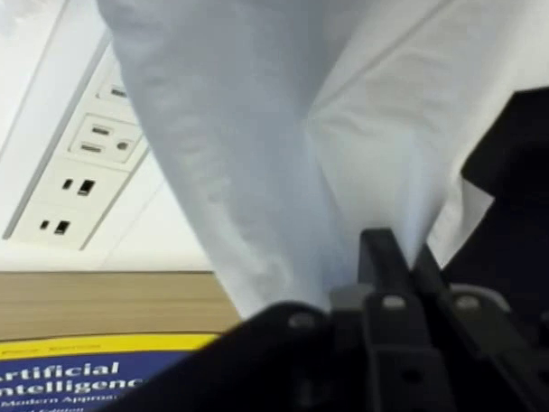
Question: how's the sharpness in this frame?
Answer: a bit soft and blurry

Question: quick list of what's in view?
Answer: A white sheet of tissue or cloth-like material, a black gripper, a white outlet strip, a book and a wood-look surface.

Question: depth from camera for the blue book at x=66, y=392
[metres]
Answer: 0.437

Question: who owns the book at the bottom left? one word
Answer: unknown

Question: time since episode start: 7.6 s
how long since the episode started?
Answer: 7.6 s

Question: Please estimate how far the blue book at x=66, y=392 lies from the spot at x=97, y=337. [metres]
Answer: 0.081

